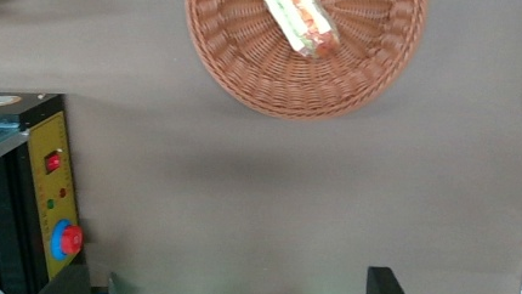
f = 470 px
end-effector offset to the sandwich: 4.6 cm right, 12.6 cm up, 39.5 cm forward.
